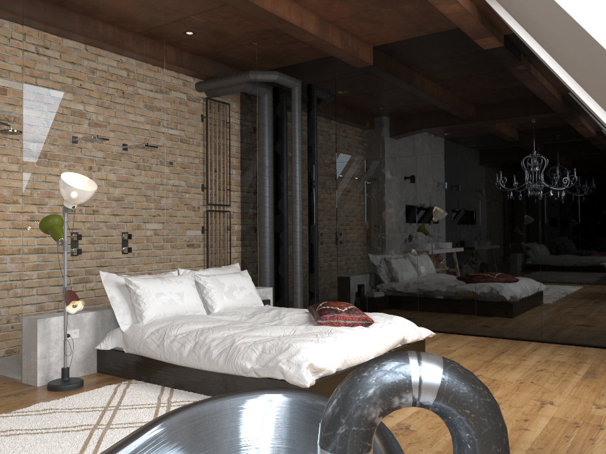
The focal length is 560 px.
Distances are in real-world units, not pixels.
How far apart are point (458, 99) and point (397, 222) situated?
154 centimetres

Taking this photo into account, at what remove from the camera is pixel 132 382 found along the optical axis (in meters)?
4.20

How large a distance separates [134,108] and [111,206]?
3.12ft

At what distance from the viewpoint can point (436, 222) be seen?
627 centimetres

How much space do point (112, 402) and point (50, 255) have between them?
4.65 feet

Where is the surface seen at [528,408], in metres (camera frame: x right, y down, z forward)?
(1.41, 1.14, 3.51)

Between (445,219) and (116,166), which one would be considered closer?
(116,166)

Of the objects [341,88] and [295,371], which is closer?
[295,371]

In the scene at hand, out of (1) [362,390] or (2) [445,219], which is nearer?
(1) [362,390]

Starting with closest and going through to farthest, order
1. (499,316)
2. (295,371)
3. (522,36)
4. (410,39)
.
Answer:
(295,371) → (522,36) → (499,316) → (410,39)

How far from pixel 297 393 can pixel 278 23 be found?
14.3 feet

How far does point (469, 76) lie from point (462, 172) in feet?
3.42

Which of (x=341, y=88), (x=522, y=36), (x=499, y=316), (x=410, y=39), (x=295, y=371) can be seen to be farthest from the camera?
(x=341, y=88)

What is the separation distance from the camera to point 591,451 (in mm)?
2816

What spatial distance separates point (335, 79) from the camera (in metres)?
7.04

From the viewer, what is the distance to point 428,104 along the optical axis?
6328 millimetres

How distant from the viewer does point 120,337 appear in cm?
444

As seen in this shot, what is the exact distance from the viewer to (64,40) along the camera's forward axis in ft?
15.0

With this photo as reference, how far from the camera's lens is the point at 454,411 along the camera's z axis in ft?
3.12

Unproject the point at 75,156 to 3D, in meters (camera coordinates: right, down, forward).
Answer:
(-1.89, -0.59, 4.65)

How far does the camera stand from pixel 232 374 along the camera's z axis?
371cm

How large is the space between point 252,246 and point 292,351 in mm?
3069

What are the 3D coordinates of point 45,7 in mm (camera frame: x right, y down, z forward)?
(-2050, -1750, 4441)
